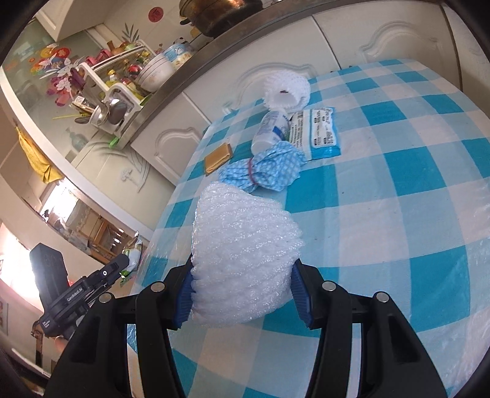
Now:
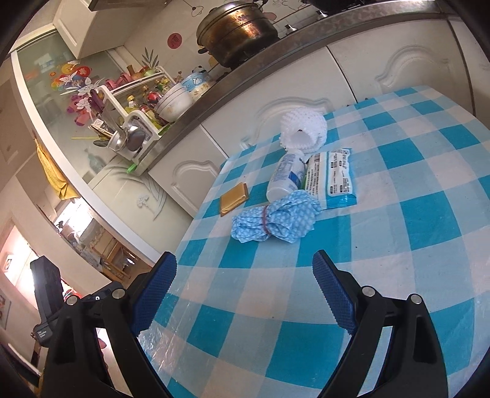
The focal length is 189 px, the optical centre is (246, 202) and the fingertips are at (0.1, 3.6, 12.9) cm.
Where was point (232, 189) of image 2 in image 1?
[216, 150]
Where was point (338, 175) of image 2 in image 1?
[322, 129]
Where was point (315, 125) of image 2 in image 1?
[299, 86]
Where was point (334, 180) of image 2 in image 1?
[318, 133]
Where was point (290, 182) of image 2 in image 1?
[274, 135]
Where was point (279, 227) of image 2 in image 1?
[265, 176]
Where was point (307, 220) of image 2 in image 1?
[293, 168]
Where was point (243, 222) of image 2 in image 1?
[229, 174]
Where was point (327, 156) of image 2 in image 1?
[310, 113]
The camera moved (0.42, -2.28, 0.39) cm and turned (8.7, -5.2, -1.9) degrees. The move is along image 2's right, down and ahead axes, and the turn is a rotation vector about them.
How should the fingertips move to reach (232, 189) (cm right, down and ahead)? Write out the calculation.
Same point in image 1: (216, 150)
Lens distortion: small
Without the rotation = (216, 150) rotated by (-8.7, 5.2, 1.9) degrees = (235, 180)
Parallax in y = 180 − 189 = -9 px, too small to triangulate
Depth ≈ 36.9 cm
Right of the camera = (x − centre x) × depth / focal length = (232 − 246) × 36.9 / 189 = -2.7 cm
Down from the camera = (y − centre y) × depth / focal length = (189 − 202) × 36.9 / 189 = -2.5 cm
From the fingertips = (right, down, depth) − fingertips = (-2.7, -2.5, 36.9) − (0.1, 3.6, 12.9) = (-2.8, -6.1, 24.0) cm
Would closing now pinch that exact spot? no
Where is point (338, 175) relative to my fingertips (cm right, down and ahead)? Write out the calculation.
Same point in image 1: (322, 129)
Lens distortion: too large to triangulate
Depth ≈ 20.4 cm
Right of the camera ≈ 11.0 cm
Down from the camera ≈ -3.2 cm
From the fingertips = (right, down, depth) − fingertips = (11.0, -3.2, 20.4) − (0.1, 3.6, 12.9) = (10.9, -6.8, 7.5) cm
Would closing now pinch that exact spot? no
